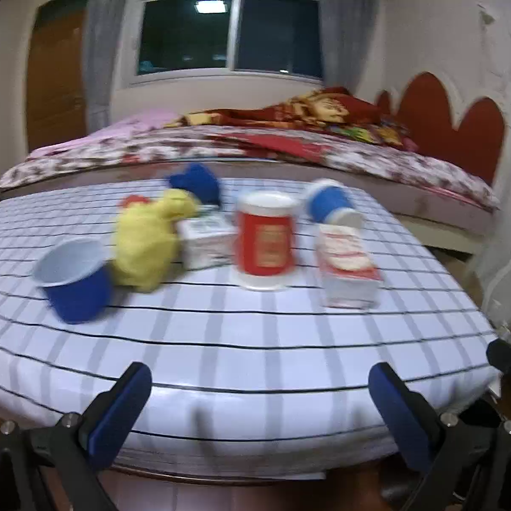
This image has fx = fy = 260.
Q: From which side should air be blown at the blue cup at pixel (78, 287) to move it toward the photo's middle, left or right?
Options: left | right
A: left
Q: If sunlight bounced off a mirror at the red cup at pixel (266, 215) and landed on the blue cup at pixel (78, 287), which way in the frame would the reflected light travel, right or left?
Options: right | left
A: left
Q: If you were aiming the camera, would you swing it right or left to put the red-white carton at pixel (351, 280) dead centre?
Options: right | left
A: right
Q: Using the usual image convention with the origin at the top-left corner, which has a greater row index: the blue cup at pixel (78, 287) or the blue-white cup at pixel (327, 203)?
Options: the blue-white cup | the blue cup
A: the blue cup
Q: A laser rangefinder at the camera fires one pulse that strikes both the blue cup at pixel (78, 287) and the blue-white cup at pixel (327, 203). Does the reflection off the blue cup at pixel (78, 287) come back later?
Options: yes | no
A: no
